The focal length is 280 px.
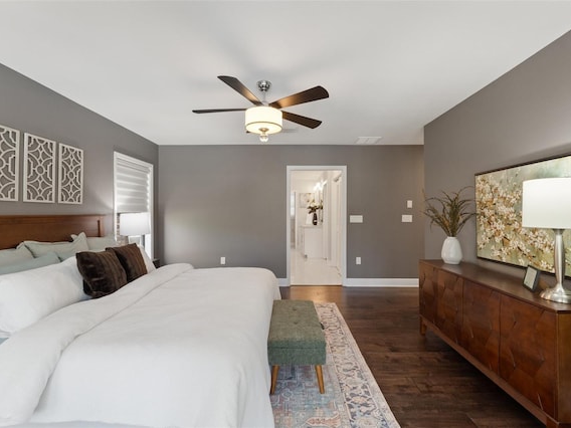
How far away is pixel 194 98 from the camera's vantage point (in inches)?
115

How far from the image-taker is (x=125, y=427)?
4.41 ft

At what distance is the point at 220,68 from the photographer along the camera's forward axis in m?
2.29

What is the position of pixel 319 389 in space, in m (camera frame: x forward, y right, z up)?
(2.07, 0.25, -1.31)

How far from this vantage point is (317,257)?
8.07 metres

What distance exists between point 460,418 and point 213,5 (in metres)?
2.99

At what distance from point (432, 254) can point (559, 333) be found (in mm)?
2242

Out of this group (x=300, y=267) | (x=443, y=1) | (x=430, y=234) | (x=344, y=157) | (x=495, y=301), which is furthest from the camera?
(x=300, y=267)

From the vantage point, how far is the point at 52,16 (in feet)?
5.62

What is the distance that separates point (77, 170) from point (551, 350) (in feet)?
13.7

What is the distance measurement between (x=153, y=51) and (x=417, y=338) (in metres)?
3.57

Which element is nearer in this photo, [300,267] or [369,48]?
[369,48]

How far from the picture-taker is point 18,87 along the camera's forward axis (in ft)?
7.81

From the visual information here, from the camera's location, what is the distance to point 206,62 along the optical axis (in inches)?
86.8

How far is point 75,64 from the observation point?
2.26 meters

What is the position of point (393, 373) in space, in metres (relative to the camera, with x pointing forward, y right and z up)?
(2.30, 0.90, -1.32)

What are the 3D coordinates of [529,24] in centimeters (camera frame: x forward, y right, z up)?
(176, 156, 121)

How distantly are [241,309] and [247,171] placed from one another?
11.3 feet

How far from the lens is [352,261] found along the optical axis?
4.94m

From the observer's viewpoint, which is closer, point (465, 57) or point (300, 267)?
point (465, 57)

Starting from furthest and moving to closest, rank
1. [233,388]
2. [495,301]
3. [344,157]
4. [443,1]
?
[344,157], [495,301], [443,1], [233,388]

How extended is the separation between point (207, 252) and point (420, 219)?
12.6 feet

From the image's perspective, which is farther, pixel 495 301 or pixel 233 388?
pixel 495 301
